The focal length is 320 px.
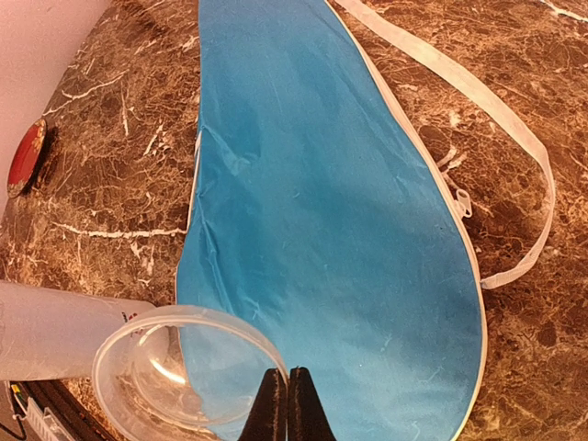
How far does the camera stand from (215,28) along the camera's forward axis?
0.903ft

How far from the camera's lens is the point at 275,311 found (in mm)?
209

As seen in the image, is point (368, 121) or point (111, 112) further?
point (111, 112)

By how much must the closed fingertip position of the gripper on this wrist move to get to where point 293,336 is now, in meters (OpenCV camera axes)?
(0.005, 0.025, 0.107)

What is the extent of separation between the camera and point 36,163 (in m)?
0.402

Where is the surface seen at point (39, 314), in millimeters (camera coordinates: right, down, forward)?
(-154, 59, 150)

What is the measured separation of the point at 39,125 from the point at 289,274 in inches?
22.59

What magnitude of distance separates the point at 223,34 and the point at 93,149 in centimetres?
23.6

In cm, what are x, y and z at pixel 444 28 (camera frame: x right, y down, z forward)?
(14.7, -17.8, 22.9)

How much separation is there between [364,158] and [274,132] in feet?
0.246

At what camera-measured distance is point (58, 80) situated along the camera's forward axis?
51.9 cm

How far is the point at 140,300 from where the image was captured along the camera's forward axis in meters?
0.268

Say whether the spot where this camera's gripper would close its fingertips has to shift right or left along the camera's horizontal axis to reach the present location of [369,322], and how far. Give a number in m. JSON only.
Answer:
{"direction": "right", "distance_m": 0.052}

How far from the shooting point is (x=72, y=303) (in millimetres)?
180

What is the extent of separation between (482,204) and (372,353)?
12.4 cm

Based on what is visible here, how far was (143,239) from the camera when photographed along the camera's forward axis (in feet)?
0.932

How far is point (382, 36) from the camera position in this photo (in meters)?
0.248

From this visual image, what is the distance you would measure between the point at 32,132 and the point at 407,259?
2.171 ft

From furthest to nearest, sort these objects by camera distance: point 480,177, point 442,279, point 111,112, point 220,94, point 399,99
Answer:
point 111,112 > point 220,94 > point 399,99 > point 480,177 > point 442,279

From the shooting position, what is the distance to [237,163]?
0.244 m

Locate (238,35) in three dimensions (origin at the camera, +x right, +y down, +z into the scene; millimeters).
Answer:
(-46, -179, 266)

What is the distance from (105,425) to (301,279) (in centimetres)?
27.4

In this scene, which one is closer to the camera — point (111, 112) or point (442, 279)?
point (442, 279)

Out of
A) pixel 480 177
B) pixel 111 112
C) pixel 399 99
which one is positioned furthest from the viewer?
pixel 111 112

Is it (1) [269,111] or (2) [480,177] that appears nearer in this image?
(2) [480,177]

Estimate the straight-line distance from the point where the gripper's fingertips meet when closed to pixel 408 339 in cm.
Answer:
10.8

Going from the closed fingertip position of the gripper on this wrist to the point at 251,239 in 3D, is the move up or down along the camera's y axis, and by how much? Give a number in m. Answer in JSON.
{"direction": "up", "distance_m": 0.039}
